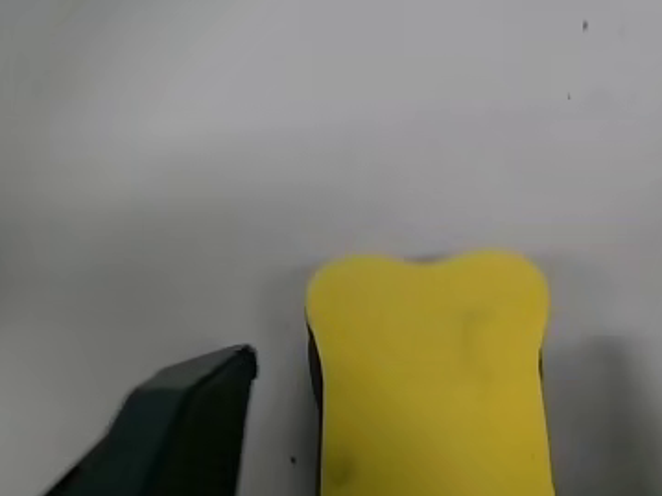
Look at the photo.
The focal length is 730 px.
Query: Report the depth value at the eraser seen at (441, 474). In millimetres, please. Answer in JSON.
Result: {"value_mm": 95}
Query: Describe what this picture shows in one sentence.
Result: A yellow object with a notched top edge and a dark underside, probably a whiteboard eraser, is against a pale grey-white surface, with a dark gripper finger at the lower left.
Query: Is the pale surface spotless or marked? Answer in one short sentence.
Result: It is mostly clean but has a few small dark specks.
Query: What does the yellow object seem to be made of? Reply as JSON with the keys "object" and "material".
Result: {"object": "yellow object", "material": "probably foam or plastic"}
